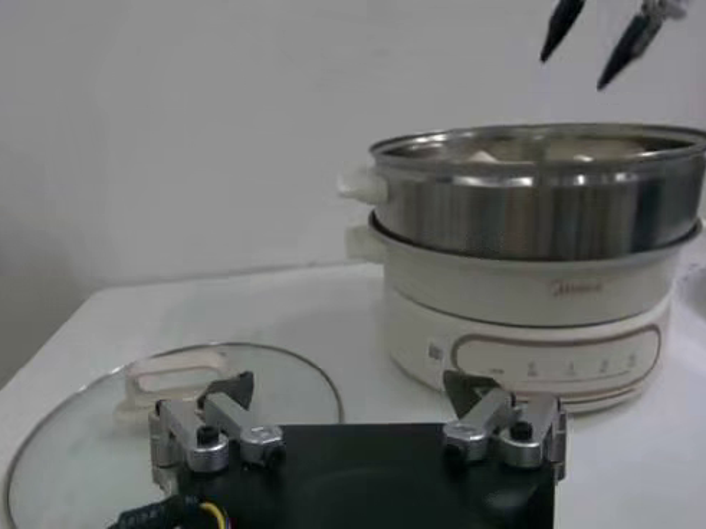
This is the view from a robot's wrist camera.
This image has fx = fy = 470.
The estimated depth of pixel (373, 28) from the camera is 68.9 centimeters.
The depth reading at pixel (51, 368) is 52.6 centimeters.
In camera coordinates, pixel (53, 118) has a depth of 66.7 centimeters.
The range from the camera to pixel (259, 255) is 77.9 centimeters.
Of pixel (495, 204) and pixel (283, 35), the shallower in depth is pixel (495, 204).
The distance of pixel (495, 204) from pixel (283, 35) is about 47.6 centimeters.
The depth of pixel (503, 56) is 72.9 centimeters.
